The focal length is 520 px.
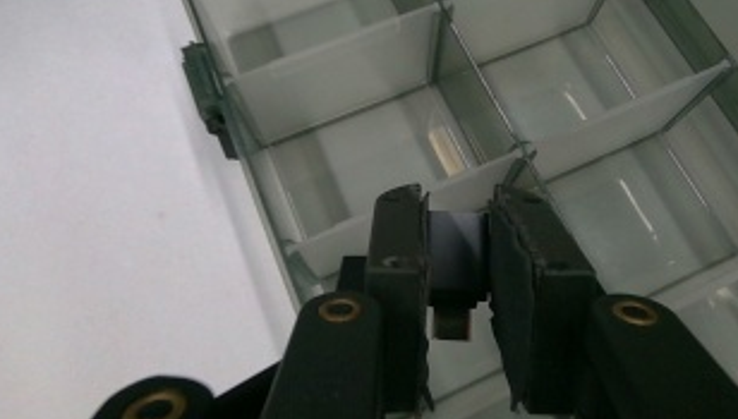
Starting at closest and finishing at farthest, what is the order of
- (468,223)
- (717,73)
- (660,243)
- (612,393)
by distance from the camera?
(612,393) → (468,223) → (717,73) → (660,243)

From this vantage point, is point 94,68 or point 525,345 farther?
point 94,68

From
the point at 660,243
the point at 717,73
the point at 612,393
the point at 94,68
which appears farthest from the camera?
the point at 94,68

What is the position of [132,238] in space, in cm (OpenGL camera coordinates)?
(-7.5, -0.9, -17.1)

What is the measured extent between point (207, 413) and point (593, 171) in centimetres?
14.6

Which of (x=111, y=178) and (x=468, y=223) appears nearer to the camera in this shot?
(x=468, y=223)

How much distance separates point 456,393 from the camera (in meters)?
0.14

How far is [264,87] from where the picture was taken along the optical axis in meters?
0.14

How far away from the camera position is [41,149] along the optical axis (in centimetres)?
18.2

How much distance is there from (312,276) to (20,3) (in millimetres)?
168

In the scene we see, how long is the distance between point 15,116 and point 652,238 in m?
0.22

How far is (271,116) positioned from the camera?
15.8 centimetres

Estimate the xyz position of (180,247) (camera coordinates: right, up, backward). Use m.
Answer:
(-0.059, -0.012, -0.169)

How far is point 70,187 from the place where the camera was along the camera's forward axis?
177mm

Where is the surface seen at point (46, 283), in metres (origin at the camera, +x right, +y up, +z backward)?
(-0.099, -0.023, -0.168)

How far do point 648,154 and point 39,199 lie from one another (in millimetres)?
201

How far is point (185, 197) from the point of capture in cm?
17.4

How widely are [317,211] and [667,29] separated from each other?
0.398 ft

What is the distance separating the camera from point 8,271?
170 millimetres

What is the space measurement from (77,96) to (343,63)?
0.10m

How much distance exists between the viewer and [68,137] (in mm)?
183

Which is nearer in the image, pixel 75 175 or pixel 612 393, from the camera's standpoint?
pixel 612 393

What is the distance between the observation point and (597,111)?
17.3 cm
